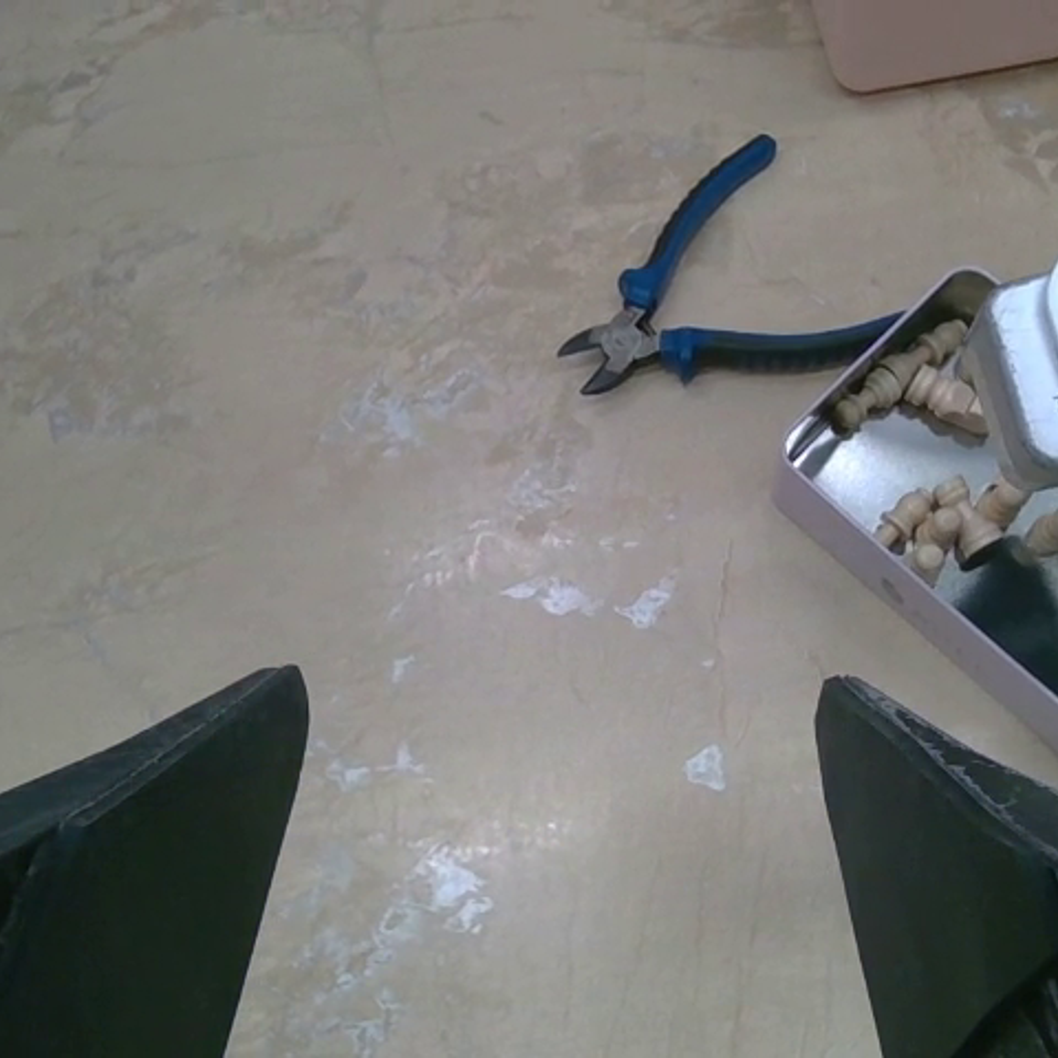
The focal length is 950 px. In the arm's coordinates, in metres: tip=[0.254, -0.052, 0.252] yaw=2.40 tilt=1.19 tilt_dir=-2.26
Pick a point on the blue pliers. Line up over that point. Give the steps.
Blue pliers: at (688, 347)
Spot straight below the gripper: (661, 802)
Gap right in the picture ≈ 0.015 m
Gap up in the picture ≈ 0.186 m
Picture right, in the arm's axes = (cos(yaw), sin(yaw)) = (cos(2.40), sin(2.40)) = (-0.737, 0.675)
Picture up, in the arm's axes = (-sin(yaw), cos(yaw)) = (-0.675, -0.737)
Move = gap right × picture right + gap up × picture up = 0.015 × (-0.737, 0.675) + 0.186 × (-0.675, -0.737) = (-0.137, -0.127) m
Target = tip + move = (0.254, -0.052) + (-0.137, -0.127) = (0.117, -0.179) m
Distance to move = √((-0.137)² + (-0.127)²) = 0.187 m
Lined up before the move (within 0.02 m)? 0.187 ≥ 0.02, so no
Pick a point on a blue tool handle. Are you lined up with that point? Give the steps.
Blue tool handle: at (644, 281)
Spot straight below the gripper: (661, 802)
Gap right in the picture ≈ -0.004 m
Gap up in the picture ≈ 0.220 m
Picture right, in the arm's axes = (cos(yaw), sin(yaw)) = (cos(2.40), sin(2.40)) = (-0.737, 0.675)
Picture up, in the arm's axes = (-sin(yaw), cos(yaw)) = (-0.675, -0.737)
Move = gap right × picture right + gap up × picture up = -0.004 × (-0.737, 0.675) + 0.220 × (-0.675, -0.737) = (-0.146, -0.165) m
Target = tip + move = (0.254, -0.052) + (-0.146, -0.165) = (0.108, -0.217) m
Distance to move = √((-0.146)² + (-0.165)²) = 0.220 m
Lined up (within 0.02 m)? 0.220 ≥ 0.02, so no
